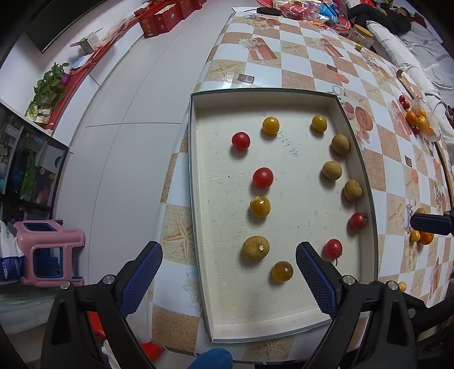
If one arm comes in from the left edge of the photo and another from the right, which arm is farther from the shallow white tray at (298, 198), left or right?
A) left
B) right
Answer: A)
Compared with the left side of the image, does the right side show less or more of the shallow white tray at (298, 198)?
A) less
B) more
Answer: B)
